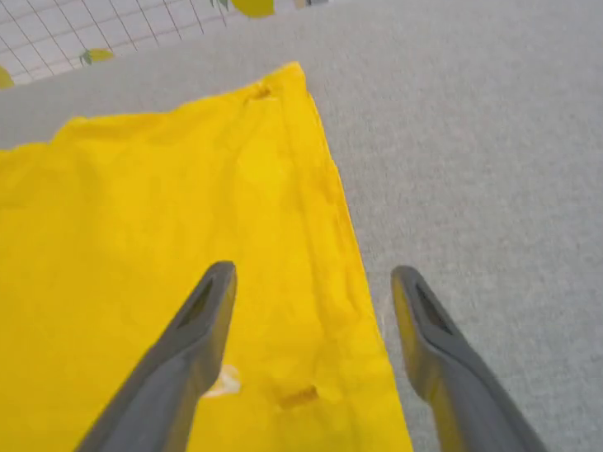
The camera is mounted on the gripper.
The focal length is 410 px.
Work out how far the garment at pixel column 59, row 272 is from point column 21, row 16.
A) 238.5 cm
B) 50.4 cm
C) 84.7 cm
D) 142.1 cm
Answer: C)
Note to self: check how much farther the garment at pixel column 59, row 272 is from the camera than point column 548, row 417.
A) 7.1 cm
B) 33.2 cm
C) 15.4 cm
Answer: A)
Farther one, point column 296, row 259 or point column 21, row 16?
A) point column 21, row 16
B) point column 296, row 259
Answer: A)
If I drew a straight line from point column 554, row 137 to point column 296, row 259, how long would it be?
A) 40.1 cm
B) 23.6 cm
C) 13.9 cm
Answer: C)
